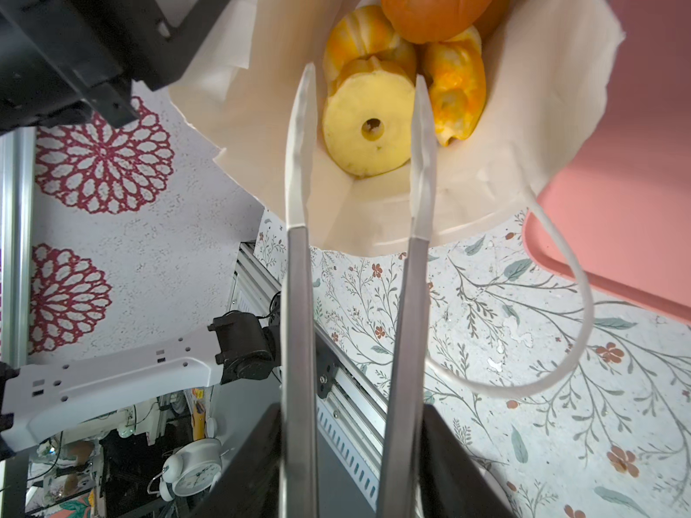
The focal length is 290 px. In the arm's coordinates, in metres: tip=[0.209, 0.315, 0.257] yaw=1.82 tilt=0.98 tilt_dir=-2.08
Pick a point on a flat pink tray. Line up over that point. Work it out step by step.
Flat pink tray: at (683, 181)
Going straight down, the gripper lands at: (551, 341)
Offset right in the image ≈ 0.090 m
Offset up in the image ≈ 0.109 m
Image right, in the arm's axes = (cos(yaw), sin(yaw)) = (cos(1.82), sin(1.82)) = (-0.247, 0.969)
Image up, in the arm's axes = (-sin(yaw), cos(yaw)) = (-0.969, -0.247)
Move = offset right × image right + offset up × image up = 0.090 × (-0.247, 0.969) + 0.109 × (-0.969, -0.247) = (-0.128, 0.060) m
Goal = tip + move = (0.209, 0.315) + (-0.128, 0.060) = (0.081, 0.375) m
Length of the move = √((-0.128)² + 0.060²) = 0.141 m
Already lined up (within 0.02 m)? 0.141 ≥ 0.02, so no
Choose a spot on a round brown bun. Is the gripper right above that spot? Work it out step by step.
Round brown bun: at (435, 18)
Going straight down, the gripper lands at: (551, 341)
Offset right in the image ≈ -0.008 m
Offset up in the image ≈ 0.200 m
Image right, in the arm's axes = (cos(yaw), sin(yaw)) = (cos(1.82), sin(1.82)) = (-0.247, 0.969)
Image up, in the arm's axes = (-sin(yaw), cos(yaw)) = (-0.969, -0.247)
Move = offset right × image right + offset up × image up = -0.008 × (-0.247, 0.969) + 0.200 × (-0.969, -0.247) = (-0.192, -0.057) m
Goal = tip + move = (0.209, 0.315) + (-0.192, -0.057) = (0.017, 0.258) m
Length of the move = √((-0.192)² + (-0.057)²) = 0.200 m
Lined up (within 0.02 m)? 0.200 ≥ 0.02, so no
